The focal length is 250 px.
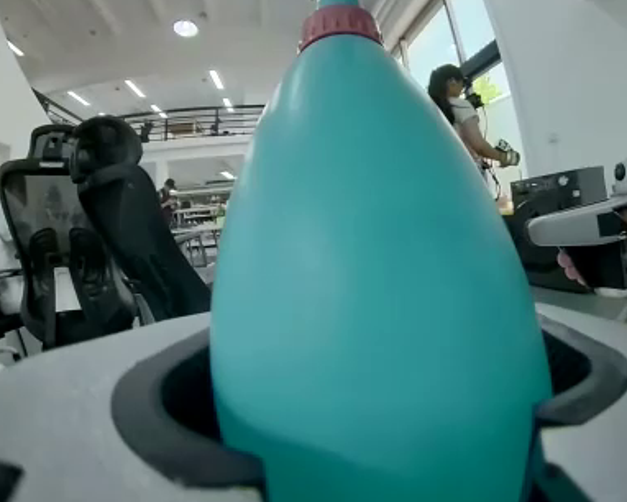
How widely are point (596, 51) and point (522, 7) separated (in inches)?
40.48

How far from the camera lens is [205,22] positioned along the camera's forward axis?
165.03 inches

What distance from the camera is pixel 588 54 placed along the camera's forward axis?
79.8cm

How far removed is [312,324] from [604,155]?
2.690 m

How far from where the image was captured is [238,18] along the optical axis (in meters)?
4.265

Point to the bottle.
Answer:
(376,327)

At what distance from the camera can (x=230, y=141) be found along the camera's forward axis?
17.915 feet

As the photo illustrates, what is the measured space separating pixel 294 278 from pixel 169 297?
846mm

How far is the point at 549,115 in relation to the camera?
1444 mm

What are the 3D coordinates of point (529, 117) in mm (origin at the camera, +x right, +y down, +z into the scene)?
(2199, -1315, 1662)

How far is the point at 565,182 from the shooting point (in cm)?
103.8

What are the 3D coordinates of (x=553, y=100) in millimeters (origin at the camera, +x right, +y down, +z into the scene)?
(2240, -1344, 1327)

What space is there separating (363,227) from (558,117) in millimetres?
2857

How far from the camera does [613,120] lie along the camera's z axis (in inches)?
34.00

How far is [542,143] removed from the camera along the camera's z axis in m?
1.632
